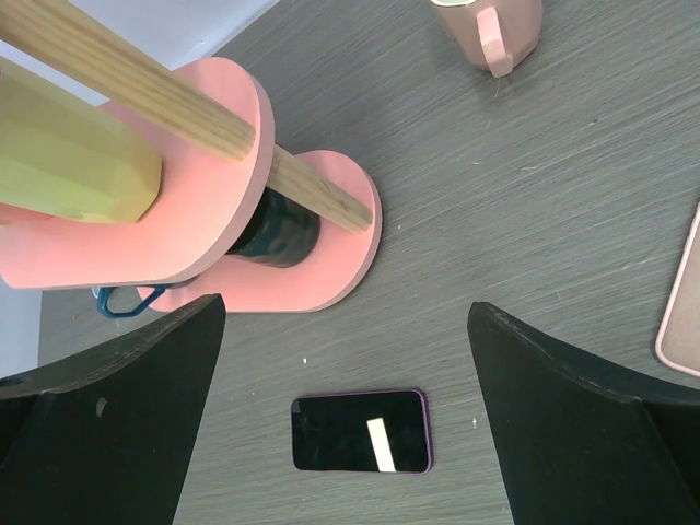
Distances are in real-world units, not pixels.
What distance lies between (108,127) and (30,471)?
275mm

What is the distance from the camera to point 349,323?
435 millimetres

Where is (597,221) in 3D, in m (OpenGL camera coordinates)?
(0.195, 0.032, -0.338)

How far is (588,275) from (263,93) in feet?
0.917

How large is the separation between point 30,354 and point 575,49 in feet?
3.136

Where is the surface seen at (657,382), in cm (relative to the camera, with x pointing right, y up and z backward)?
(5.8, -2.3, -8.0)

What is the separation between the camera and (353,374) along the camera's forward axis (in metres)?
0.420

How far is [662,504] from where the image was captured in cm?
6.2

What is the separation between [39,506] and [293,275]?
384 mm

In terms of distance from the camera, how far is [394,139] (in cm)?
45.5

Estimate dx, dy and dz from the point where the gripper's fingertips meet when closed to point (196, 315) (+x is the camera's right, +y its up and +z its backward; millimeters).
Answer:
(-43, 2, 23)

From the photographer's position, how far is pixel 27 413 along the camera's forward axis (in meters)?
0.061

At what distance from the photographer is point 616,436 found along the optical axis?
0.220 feet

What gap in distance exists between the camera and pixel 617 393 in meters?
0.071

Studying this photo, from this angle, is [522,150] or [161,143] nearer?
[161,143]

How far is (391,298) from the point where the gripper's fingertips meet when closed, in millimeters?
272

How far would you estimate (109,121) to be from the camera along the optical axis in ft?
0.939

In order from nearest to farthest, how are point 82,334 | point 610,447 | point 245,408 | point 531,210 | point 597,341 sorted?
point 610,447 → point 597,341 → point 531,210 → point 245,408 → point 82,334

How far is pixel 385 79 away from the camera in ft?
1.571

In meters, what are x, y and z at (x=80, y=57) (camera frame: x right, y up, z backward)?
(-0.120, 0.090, -0.187)

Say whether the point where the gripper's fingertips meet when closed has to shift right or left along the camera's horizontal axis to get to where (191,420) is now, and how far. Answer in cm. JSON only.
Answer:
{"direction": "left", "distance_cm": 4.4}

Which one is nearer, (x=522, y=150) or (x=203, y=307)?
(x=203, y=307)

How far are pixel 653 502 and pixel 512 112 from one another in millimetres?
388

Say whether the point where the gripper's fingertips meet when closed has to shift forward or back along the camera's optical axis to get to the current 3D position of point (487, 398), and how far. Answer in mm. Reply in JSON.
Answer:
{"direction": "back", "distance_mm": 19}

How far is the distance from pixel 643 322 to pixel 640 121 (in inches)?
6.26

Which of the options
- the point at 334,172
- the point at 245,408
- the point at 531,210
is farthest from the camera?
the point at 245,408

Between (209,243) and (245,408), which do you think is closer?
(209,243)
